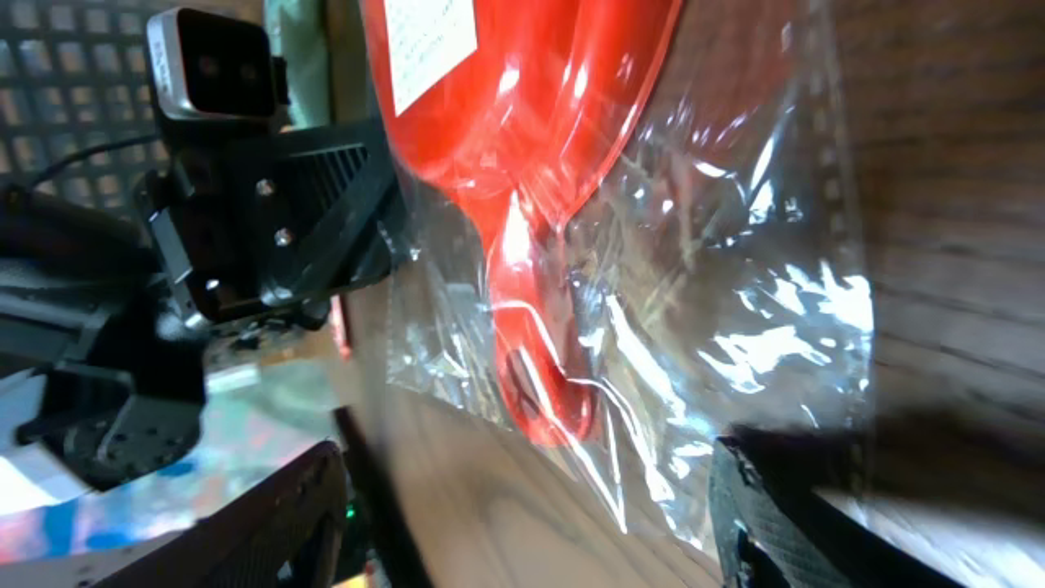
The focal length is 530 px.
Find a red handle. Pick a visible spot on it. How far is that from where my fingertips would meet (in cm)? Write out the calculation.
Where the fingertips would meet: at (516, 486), depth: about 9.5 cm
Red handle: at (549, 402), depth: about 13.8 cm
Forward = object depth - fingertip depth = 13.8 - 9.5 = 4.3 cm
Right of the fingertips: about 0.8 cm
Down from the fingertips: about -0.6 cm
Total distance = sqrt(forward^2 + right^2 + down^2) = sqrt(4.3^2 + 0.8^2 + (-0.6)^2) = 4.4 cm
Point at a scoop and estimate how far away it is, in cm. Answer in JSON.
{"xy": [510, 136], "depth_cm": 12.0}
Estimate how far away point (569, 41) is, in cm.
10.0
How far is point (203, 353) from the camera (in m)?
0.253
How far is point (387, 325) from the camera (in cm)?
33.6
